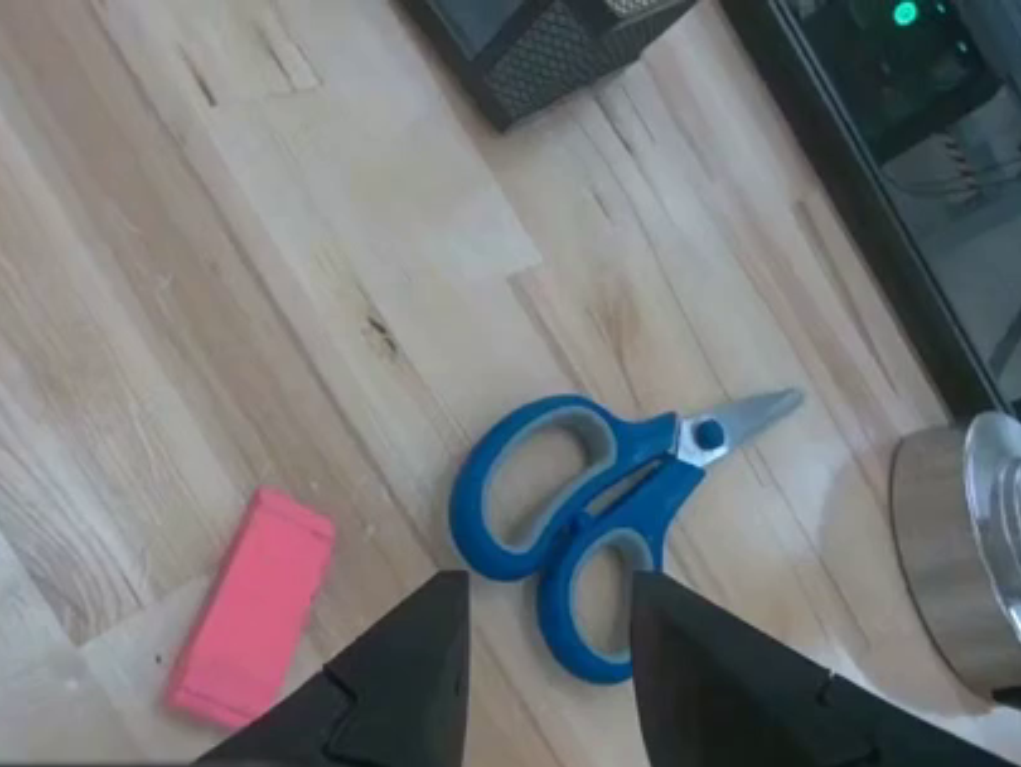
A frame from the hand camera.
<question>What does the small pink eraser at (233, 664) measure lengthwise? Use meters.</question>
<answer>0.048 meters.</answer>
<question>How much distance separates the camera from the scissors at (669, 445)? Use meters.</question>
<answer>0.256 meters.</answer>
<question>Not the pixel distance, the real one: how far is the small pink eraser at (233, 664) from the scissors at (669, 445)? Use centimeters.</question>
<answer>15.2 centimeters.</answer>
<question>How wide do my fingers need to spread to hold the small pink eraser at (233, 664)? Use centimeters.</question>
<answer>1.9 centimeters.</answer>
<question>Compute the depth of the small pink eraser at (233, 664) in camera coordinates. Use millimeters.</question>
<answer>159 millimeters.</answer>
